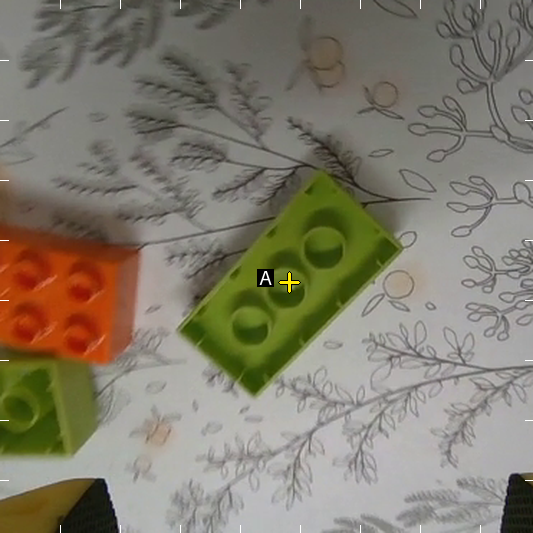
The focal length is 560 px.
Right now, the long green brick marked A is 7.9 cm from the gripper tips.
